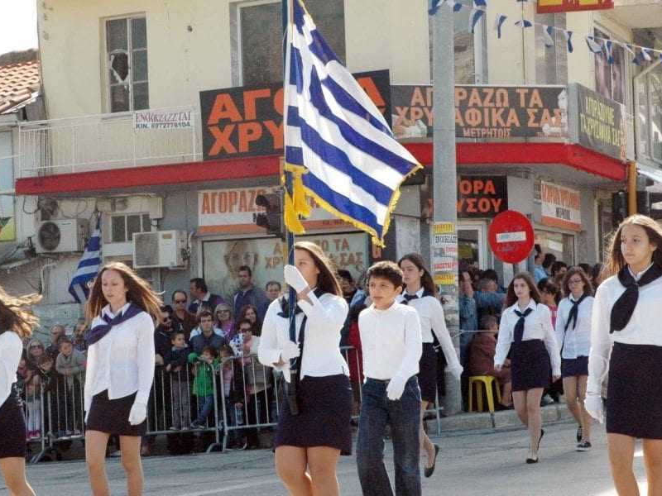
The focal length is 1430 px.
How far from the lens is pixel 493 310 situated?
1865 cm

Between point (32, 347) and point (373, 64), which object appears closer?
point (32, 347)

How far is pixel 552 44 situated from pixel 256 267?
5672 mm

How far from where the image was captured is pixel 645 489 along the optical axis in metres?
10.0

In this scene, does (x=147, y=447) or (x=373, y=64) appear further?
(x=373, y=64)

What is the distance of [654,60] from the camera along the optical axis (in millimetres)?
27036

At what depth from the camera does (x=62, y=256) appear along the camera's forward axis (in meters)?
23.3

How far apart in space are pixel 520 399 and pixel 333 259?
29.5 ft

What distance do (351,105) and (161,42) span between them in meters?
14.5

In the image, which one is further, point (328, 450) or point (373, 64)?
point (373, 64)

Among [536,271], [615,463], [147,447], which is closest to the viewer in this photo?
[615,463]

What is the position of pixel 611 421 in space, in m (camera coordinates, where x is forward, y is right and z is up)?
(7.35, 1.44, -0.89)

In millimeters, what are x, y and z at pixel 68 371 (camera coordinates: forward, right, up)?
(17045, -3125, -1471)

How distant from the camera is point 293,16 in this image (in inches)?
359

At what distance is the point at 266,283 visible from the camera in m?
20.6

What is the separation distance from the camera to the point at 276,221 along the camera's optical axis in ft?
55.7

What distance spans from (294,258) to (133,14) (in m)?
16.4

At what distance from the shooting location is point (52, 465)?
16.2m

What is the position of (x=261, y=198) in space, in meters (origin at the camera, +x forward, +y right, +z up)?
(17.23, -0.83, 0.59)

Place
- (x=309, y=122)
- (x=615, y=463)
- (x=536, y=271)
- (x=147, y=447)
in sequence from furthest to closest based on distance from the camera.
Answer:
(x=536, y=271) → (x=147, y=447) → (x=309, y=122) → (x=615, y=463)

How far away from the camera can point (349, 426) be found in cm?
792

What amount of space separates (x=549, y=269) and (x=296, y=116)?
42.8 feet

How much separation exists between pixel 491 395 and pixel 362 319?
8988 mm
